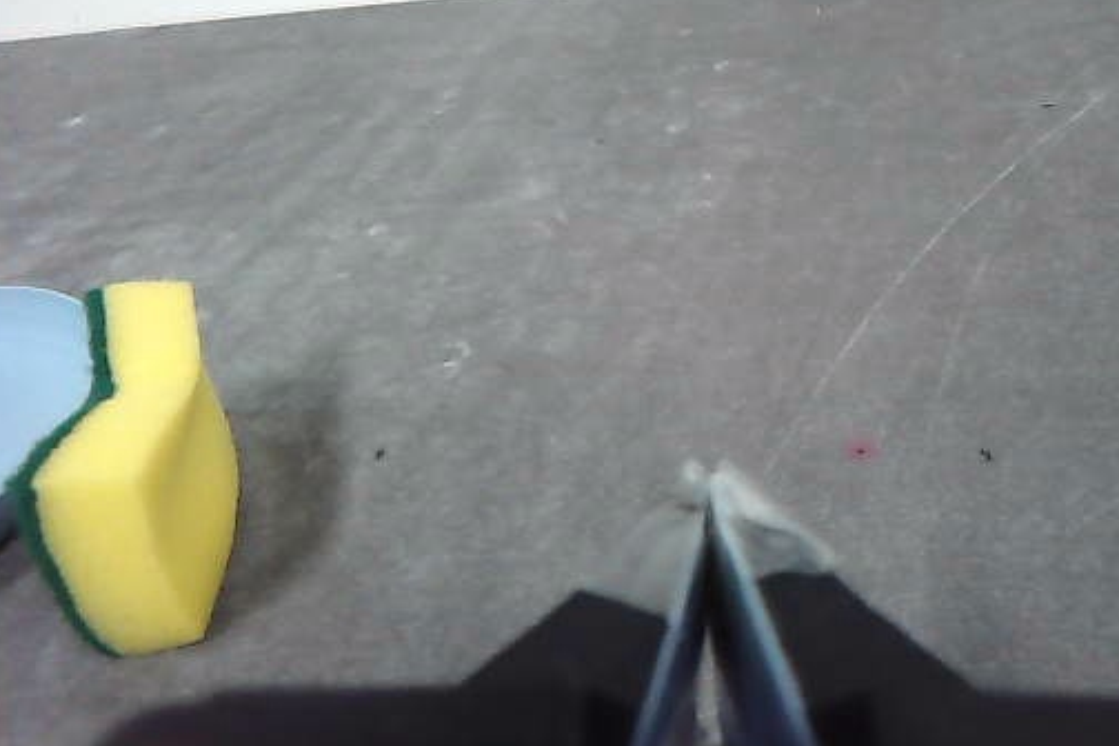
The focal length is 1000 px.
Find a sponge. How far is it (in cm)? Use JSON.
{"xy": [127, 496], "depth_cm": 24.5}
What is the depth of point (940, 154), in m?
0.46
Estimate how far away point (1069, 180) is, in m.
0.42
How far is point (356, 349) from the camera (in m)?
0.39
